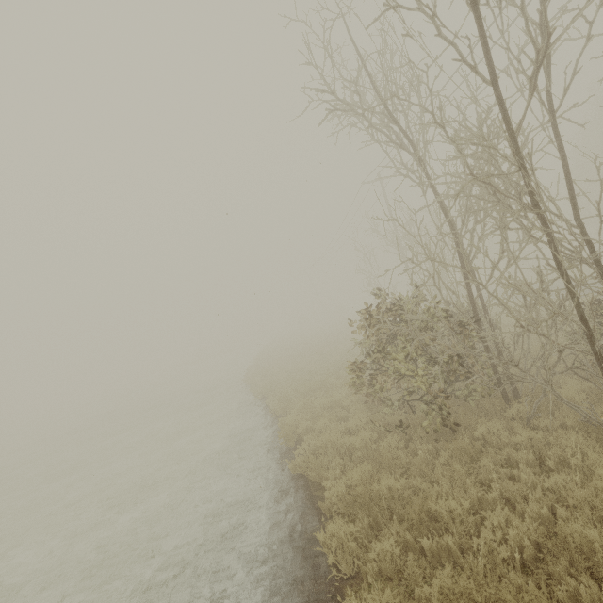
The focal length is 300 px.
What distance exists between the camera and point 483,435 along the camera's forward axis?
654 cm

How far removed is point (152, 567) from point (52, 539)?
5.19 meters

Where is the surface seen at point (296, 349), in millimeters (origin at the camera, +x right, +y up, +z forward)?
(-488, -4483, 28406)

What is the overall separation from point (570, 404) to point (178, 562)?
8012mm

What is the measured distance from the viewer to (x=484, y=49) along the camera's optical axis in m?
3.84

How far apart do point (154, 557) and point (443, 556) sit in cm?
616

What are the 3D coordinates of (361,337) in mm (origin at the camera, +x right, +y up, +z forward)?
(4862, -2948, 24500)

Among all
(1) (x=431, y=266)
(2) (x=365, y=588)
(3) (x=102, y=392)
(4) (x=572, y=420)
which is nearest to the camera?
(2) (x=365, y=588)

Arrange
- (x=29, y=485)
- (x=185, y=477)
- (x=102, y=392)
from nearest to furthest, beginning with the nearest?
(x=185, y=477) → (x=29, y=485) → (x=102, y=392)

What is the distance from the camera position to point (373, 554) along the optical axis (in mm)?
4250

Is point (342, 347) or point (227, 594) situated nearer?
point (227, 594)

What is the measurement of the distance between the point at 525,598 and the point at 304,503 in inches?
172

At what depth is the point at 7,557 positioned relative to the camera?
344 inches

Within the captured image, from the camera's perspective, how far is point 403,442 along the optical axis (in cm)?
674

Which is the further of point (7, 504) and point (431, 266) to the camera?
point (431, 266)

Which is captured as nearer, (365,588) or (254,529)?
(365,588)

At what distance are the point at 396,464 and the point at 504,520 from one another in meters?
2.17

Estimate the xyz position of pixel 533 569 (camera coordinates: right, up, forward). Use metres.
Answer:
(2.65, -3.05, 3.44)

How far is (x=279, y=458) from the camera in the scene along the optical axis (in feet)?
29.2

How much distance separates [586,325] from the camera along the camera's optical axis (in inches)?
184
